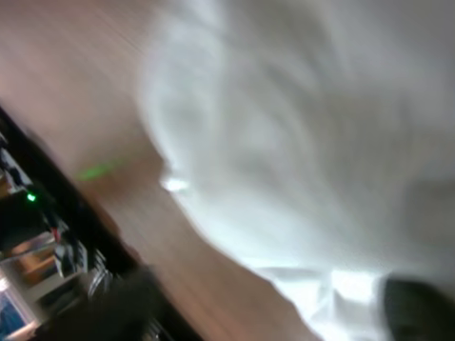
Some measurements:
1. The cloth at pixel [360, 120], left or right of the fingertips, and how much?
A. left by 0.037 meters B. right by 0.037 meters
B
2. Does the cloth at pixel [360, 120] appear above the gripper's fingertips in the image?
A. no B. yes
B
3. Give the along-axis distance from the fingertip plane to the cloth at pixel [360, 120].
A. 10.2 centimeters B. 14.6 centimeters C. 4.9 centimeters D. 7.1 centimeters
C
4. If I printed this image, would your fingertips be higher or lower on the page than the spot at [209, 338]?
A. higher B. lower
A
